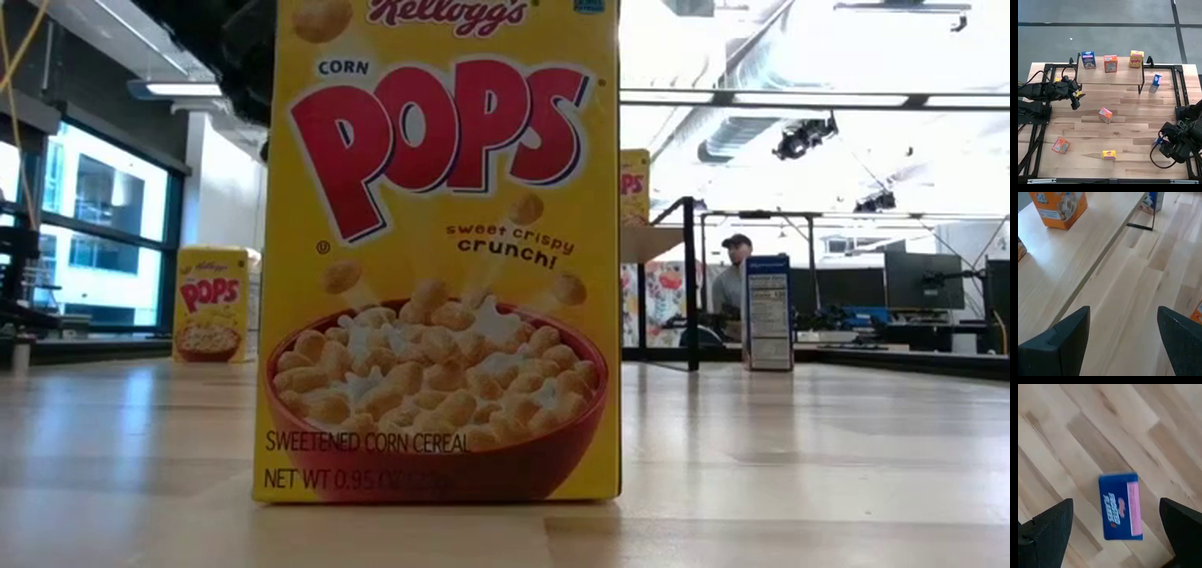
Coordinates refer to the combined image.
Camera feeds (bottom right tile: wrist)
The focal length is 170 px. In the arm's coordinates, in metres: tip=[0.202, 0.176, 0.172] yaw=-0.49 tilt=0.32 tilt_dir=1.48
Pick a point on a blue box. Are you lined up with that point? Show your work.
Blue box: at (1122, 506)
Spot straight below the gripper: (1121, 490)
Gap right in the picture: about 0.000 m
Gap up in the picture: about -0.018 m
Picture right, in the arm's axes = (cos(yaw), sin(yaw)) = (cos(-0.49), sin(-0.49)) = (0.882, -0.471)
Picture up, in the arm's axes = (-sin(yaw), cos(yaw)) = (0.471, 0.882)
Move = gap right * picture right + gap up * picture up = 0.000 * (0.882, -0.471) + (-0.018) * (0.471, 0.882) = (-0.008, -0.016) m
New position = tip + move = (0.202, 0.176) + (-0.008, -0.016) = (0.194, 0.160) m
Distance to move = sqrt((-0.008)^2 + (-0.016)^2) = 0.018 m
Lined up (within 0.02 m)? 0.018 < 0.02, so yes
